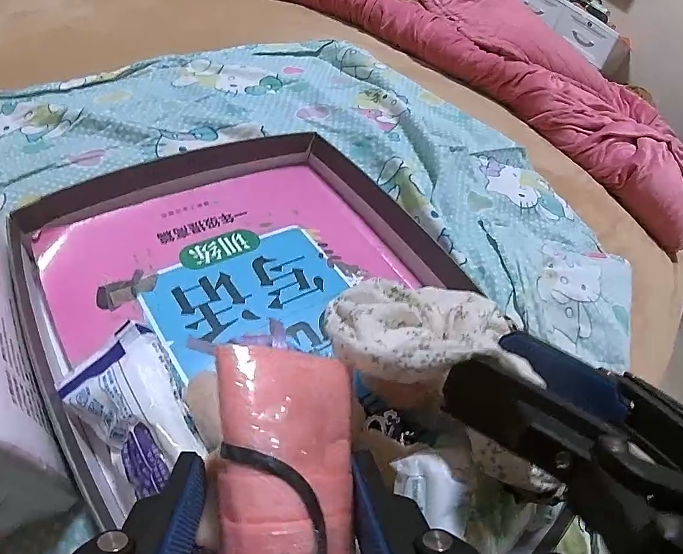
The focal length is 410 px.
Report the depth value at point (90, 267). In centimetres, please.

roughly 19.7 centimetres

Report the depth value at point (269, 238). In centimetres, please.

roughly 25.1 centimetres

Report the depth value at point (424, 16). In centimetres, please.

roughly 64.1 centimetres

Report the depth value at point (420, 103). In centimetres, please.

roughly 45.9 centimetres

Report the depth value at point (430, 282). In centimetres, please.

roughly 26.2 centimetres

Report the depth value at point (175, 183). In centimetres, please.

roughly 25.0 centimetres

